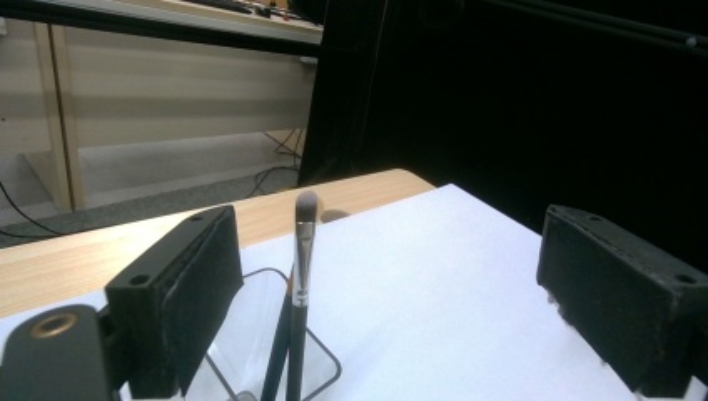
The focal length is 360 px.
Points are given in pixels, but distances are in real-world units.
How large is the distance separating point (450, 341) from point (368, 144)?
1.338m

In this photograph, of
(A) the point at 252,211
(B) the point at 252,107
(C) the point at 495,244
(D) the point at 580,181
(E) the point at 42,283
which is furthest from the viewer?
(B) the point at 252,107

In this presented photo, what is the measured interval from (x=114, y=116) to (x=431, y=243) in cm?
128.0

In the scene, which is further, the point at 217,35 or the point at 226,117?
the point at 226,117

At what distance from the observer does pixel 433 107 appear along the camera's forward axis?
137.1cm

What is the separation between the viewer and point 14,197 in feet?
4.147

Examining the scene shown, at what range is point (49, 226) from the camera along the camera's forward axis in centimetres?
124.7

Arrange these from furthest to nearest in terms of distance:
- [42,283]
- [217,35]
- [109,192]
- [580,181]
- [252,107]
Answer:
[252,107]
[109,192]
[580,181]
[217,35]
[42,283]

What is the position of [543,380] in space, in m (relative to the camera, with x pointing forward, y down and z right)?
(0.303, 0.151, 0.159)

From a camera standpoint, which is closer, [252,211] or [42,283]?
[42,283]

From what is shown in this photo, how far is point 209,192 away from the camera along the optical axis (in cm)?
170.8

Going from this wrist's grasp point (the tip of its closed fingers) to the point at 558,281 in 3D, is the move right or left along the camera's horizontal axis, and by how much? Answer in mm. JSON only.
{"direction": "right", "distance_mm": 40}

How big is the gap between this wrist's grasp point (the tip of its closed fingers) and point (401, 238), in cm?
32.9

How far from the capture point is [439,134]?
1369mm

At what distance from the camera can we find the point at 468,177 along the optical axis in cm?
131.3

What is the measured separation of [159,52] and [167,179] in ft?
1.982

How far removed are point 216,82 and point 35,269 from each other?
4.402 feet

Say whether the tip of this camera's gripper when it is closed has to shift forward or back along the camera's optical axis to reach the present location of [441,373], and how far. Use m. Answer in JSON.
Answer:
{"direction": "forward", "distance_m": 0.168}

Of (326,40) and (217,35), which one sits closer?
(217,35)

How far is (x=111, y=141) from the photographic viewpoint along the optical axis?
128.7 centimetres

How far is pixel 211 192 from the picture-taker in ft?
5.622

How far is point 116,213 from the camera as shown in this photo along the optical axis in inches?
55.37

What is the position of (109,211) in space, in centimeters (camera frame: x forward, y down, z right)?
(140.0, 4.1, -95.3)

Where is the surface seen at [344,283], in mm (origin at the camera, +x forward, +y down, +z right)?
(342, 78, -9)

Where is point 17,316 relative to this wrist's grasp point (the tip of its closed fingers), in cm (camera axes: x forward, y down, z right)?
(11.5, 6.6, -22.3)

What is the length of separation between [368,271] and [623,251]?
304 mm

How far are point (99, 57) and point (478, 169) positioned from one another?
129.6cm
